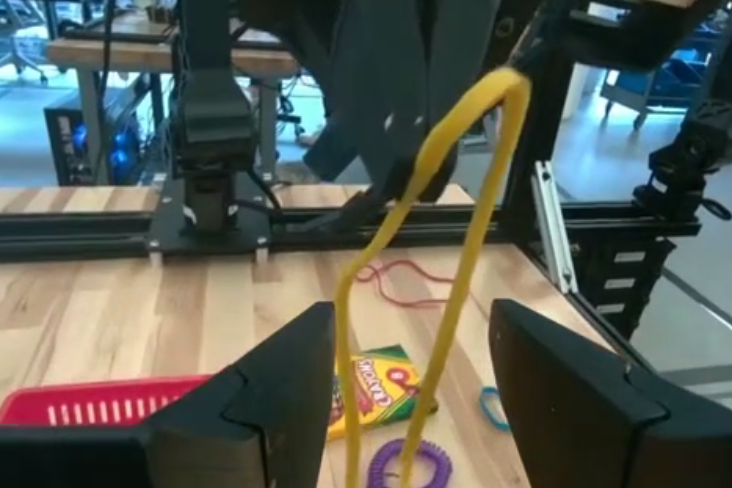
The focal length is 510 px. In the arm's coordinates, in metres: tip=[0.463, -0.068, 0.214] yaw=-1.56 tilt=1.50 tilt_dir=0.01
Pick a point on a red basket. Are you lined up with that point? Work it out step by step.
Red basket: pixel (96, 402)
Where the gripper would land, going straight down: (420, 322)
Error right in the picture ~ -0.167 m
Error up in the picture ~ 0.141 m, after correcting for the viewing angle (in raw pixels, the point is below the landing spot)
Picture right, in the arm's axes = (cos(yaw), sin(yaw)) = (cos(-1.56), sin(-1.56)) = (0.011, -1.000)
Picture up, in the arm's axes = (-sin(yaw), cos(yaw)) = (1.000, 0.011)
Move = error right * picture right + error up * picture up = -0.167 * (0.011, -1.000) + 0.141 * (1.000, 0.011) = (0.139, 0.169) m
New position = tip + move = (0.463, -0.068) + (0.139, 0.169) = (0.602, 0.101) m
Length of the move = sqrt(0.139**2 + 0.169**2) = 0.219 m
Lined up (within 0.02 m)? 0.219 >= 0.02, so no
